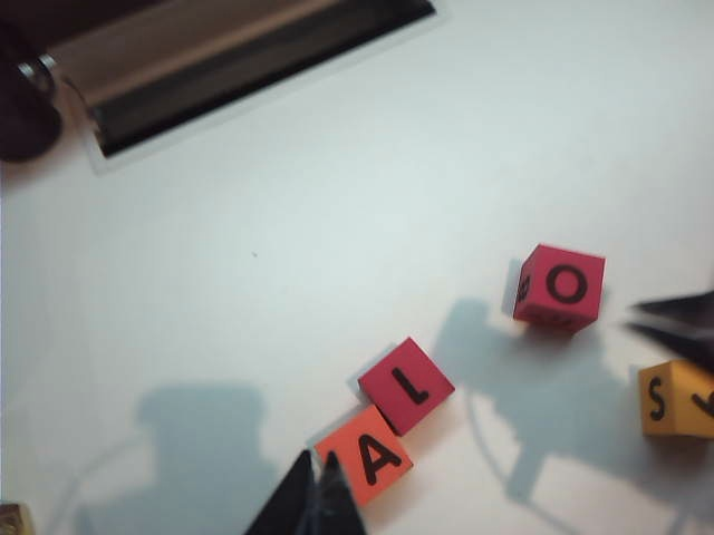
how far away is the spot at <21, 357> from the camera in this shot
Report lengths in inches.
approx. 17.3in
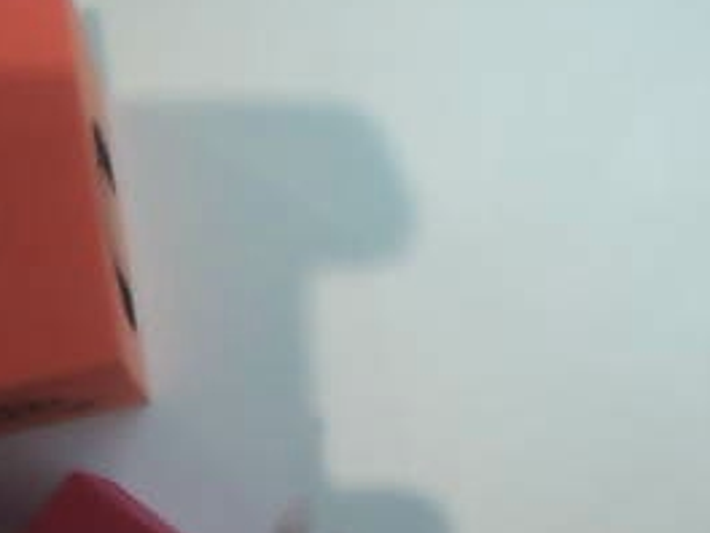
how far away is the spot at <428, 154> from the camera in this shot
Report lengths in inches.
approx. 7.8in
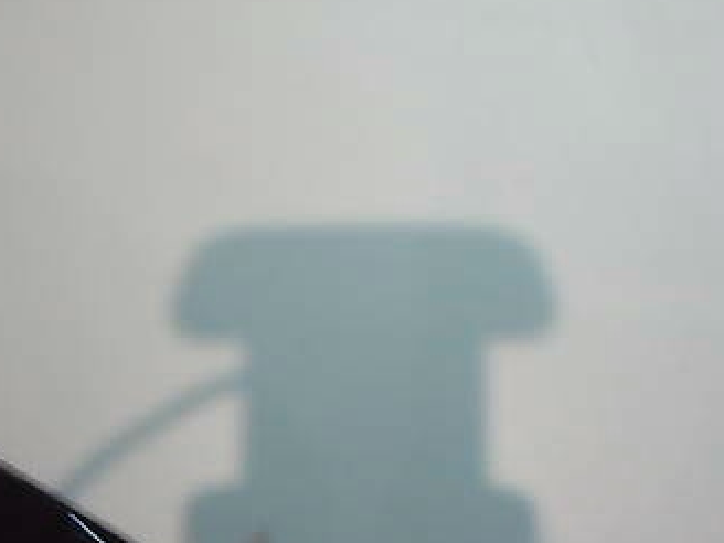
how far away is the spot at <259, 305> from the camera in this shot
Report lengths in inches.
approx. 9.5in
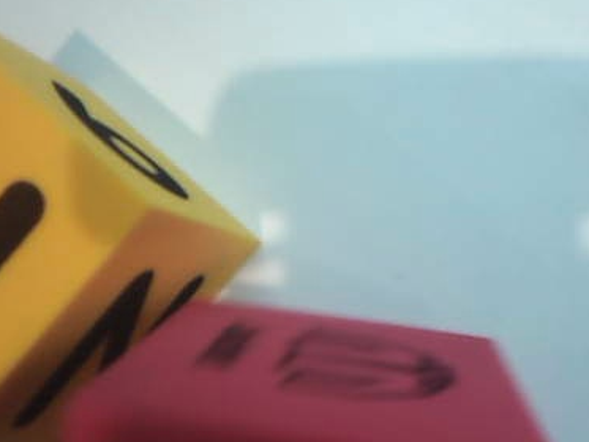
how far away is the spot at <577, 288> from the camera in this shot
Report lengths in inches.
approx. 4.9in
